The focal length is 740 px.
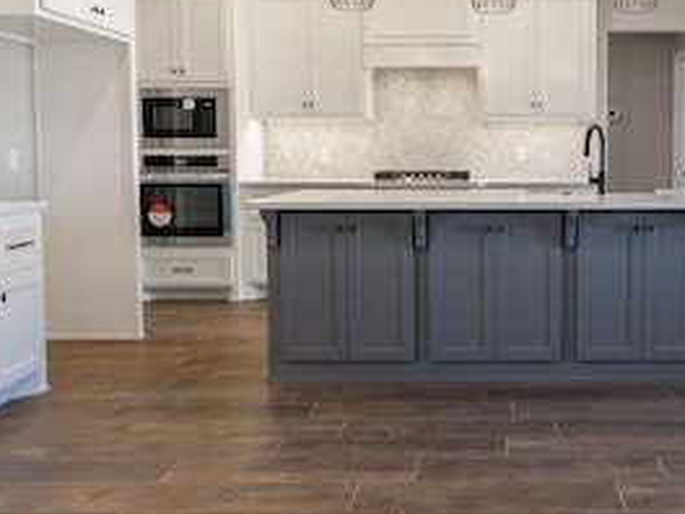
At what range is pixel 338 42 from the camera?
20.1 ft

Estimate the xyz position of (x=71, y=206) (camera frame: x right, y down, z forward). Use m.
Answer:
(-1.63, -0.34, 5.05)

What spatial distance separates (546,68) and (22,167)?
3.81 metres

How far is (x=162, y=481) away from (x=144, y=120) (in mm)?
3828

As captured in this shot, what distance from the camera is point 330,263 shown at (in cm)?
398

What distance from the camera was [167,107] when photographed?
616cm

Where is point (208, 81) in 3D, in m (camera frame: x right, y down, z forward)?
(-1.00, -1.40, 6.06)

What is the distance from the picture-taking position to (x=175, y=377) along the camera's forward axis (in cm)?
431

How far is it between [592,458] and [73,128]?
12.2 feet

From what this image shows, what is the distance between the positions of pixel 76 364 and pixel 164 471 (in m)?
1.80

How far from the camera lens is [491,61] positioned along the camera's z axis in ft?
19.3

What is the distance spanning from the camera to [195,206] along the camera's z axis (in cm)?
616

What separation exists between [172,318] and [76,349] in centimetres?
87

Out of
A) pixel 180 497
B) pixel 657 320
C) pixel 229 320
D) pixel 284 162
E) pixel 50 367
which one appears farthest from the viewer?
pixel 284 162

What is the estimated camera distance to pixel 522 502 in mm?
2550

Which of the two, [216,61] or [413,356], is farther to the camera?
[216,61]

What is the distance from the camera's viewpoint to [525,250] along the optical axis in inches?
149

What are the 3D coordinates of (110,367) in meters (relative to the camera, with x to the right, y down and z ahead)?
(-1.25, 0.60, 4.59)

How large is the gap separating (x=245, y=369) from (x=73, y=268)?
1.49 metres

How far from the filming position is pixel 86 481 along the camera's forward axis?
3047 mm

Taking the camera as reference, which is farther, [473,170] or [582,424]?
[473,170]

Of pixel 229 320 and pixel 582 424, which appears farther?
pixel 229 320

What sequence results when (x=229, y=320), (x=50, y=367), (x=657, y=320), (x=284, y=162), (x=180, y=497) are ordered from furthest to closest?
1. (x=284, y=162)
2. (x=229, y=320)
3. (x=50, y=367)
4. (x=657, y=320)
5. (x=180, y=497)
